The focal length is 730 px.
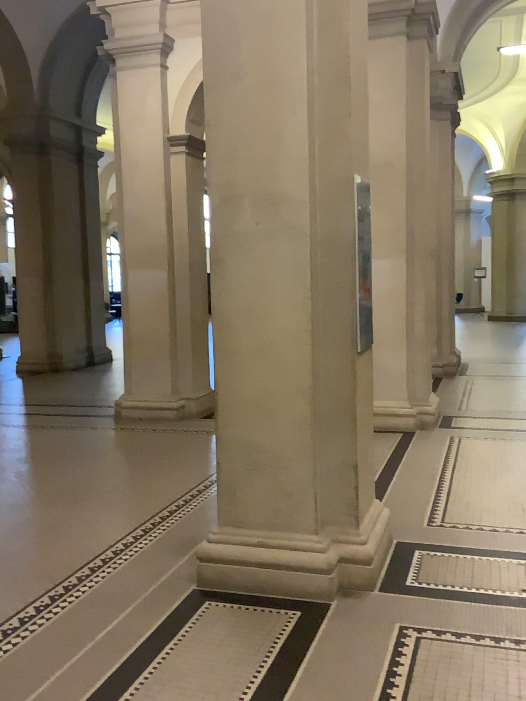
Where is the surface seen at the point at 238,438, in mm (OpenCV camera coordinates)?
(-122, 449, 3767)

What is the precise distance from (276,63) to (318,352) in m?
1.43

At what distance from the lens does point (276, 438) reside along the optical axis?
3708 mm

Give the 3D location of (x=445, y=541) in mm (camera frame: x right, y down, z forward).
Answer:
(1041, 1088, 4204)

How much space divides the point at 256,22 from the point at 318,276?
1.28 metres

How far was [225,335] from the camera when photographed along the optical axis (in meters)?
3.74

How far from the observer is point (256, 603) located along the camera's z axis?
3534mm

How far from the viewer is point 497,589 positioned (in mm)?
3605

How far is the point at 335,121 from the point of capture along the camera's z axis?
3.58 m

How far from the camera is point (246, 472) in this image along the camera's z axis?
12.4 feet

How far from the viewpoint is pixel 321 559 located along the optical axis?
3.64m

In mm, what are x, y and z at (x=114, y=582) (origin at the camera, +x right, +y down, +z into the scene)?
(-757, 1190, 3799)

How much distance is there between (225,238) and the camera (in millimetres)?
3659

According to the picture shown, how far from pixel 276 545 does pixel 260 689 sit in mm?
976

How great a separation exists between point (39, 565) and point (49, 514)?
2.70ft

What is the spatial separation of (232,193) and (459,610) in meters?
2.26

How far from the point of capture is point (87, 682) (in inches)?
114
